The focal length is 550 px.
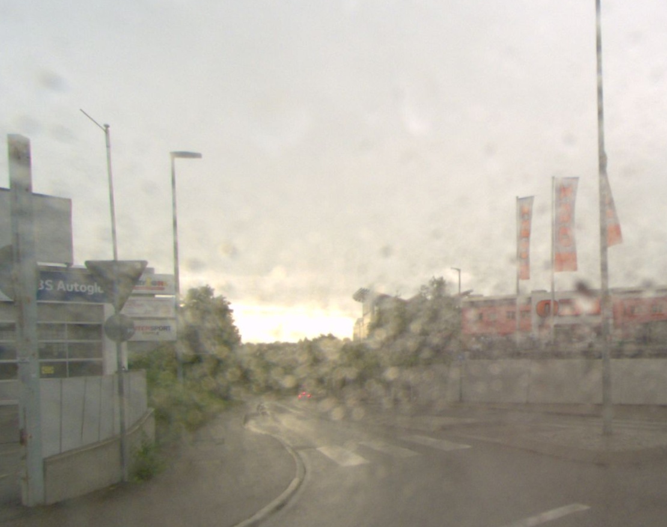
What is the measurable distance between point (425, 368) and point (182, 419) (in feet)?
82.7

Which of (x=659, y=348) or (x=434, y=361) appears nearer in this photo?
(x=659, y=348)

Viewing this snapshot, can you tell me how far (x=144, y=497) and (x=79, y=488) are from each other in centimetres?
106

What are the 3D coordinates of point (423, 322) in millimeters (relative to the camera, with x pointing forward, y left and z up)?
(44461, -7330, -4572)

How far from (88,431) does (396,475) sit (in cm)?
421

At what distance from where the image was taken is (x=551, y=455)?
8.13m

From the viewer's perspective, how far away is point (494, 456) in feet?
30.0

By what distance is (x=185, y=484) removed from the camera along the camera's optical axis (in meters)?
9.34

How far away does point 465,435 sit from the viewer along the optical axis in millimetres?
12839

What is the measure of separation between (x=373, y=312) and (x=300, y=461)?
201ft

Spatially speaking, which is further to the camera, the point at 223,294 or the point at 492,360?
the point at 223,294

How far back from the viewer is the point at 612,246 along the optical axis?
20659 mm

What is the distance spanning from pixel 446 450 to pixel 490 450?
1.21 meters

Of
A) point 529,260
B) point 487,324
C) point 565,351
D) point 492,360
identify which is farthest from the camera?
point 487,324

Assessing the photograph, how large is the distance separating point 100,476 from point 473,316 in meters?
67.9

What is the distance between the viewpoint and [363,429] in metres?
19.1

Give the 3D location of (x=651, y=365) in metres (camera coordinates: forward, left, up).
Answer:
(16.86, -11.03, -3.31)

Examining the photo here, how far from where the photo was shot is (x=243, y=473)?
1041 centimetres

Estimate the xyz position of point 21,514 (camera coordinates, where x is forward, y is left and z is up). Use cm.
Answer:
(666, 315, -269)

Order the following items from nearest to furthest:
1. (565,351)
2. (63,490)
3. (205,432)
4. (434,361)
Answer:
(63,490)
(205,432)
(565,351)
(434,361)

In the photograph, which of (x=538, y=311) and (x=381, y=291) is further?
(x=381, y=291)

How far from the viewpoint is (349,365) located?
79003 millimetres

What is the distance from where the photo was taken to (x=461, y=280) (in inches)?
1282
